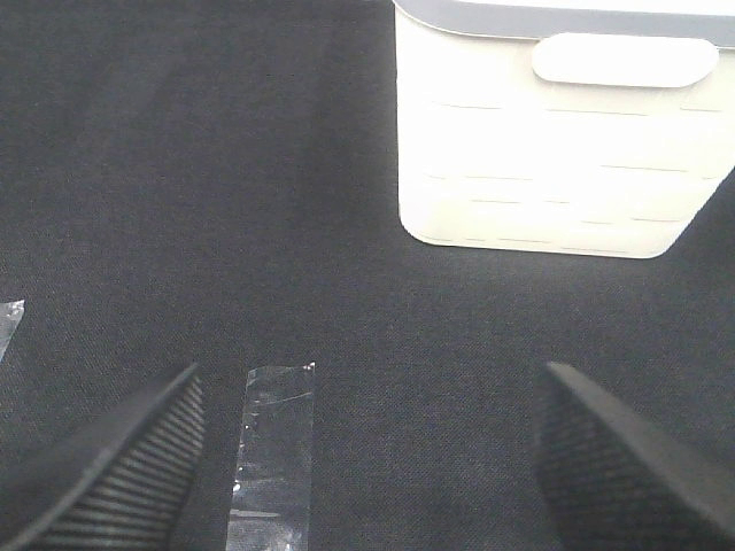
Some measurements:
The additional distance from the camera to the white bin at (x=540, y=150), beyond the spot at pixel (x=162, y=421), is 9.8 inches.
Between the spot at pixel (x=79, y=499) and the spot at pixel (x=120, y=134), the object deeper in the scene is the spot at pixel (x=120, y=134).
The actual distance between the spot at pixel (x=79, y=499) and the white bin at (x=540, y=150) is close to 12.6 inches.
In this photo, of the spot at pixel (x=702, y=55) and the spot at pixel (x=6, y=388), the one closer to the camera is the spot at pixel (x=702, y=55).
In camera coordinates, the spot at pixel (x=414, y=300) has a depth of 16.2 inches.
From the lens, the spot at pixel (x=686, y=44) is about 10.6 inches away.
As the crow flies, the spot at pixel (x=162, y=421) to the spot at pixel (x=120, y=134) is 18.7 inches.
